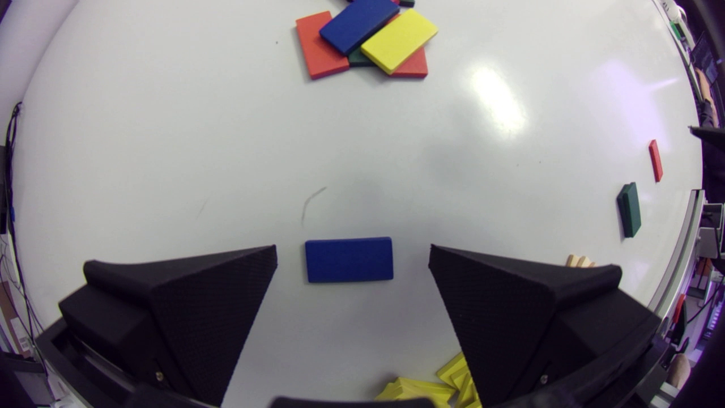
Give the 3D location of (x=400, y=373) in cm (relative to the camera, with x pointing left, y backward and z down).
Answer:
(-2.9, -12.2, 11.3)

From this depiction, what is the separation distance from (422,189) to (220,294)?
0.333 feet

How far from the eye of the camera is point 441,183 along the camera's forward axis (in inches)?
4.96

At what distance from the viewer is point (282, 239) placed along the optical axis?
0.127 metres

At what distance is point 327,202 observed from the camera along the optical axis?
0.127 metres

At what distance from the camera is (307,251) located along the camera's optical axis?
121mm

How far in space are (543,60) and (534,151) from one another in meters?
0.071

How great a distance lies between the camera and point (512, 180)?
12.5 cm

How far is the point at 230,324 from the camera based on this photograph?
0.070m

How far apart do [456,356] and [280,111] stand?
17.5 centimetres

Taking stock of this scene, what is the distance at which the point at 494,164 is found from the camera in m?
0.126

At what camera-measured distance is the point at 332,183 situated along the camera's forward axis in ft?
0.417

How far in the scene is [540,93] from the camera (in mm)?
126

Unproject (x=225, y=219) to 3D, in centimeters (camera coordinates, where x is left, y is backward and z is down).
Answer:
(6.9, -12.8, 1.9)

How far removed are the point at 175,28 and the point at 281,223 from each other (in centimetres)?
17.1

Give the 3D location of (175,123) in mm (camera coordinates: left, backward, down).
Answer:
(111, -131, -39)

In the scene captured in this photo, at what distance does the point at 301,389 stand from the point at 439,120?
0.181m

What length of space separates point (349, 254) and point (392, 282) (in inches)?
1.10
